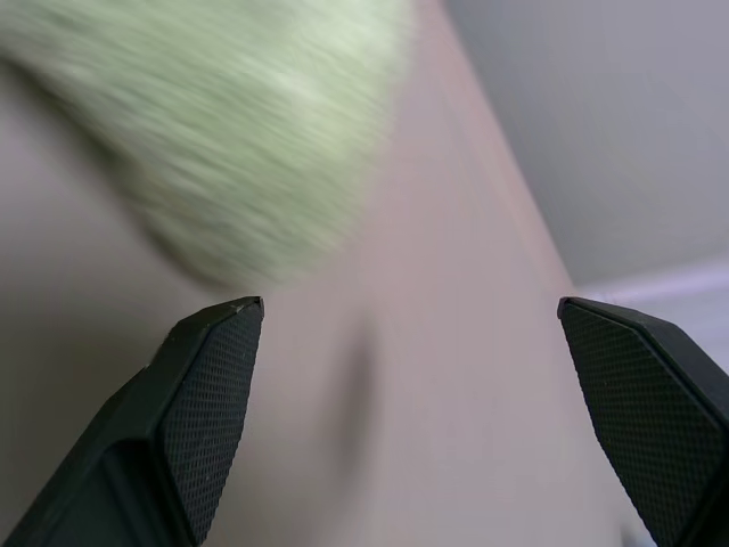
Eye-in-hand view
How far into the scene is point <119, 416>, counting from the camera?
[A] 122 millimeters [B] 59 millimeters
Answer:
B
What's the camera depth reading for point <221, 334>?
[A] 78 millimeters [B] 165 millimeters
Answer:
A
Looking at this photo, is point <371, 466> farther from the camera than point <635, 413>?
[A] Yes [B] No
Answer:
A
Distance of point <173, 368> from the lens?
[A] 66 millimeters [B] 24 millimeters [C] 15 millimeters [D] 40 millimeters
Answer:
A
